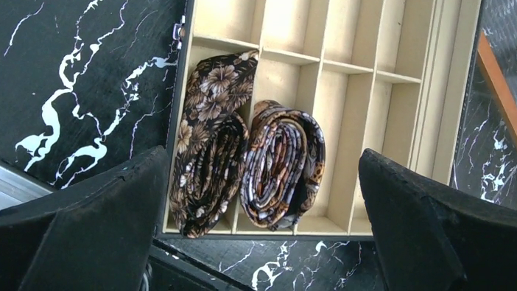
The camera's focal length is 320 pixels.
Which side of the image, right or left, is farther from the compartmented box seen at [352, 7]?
Left.
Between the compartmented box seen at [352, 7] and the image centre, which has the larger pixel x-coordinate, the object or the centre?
The object.
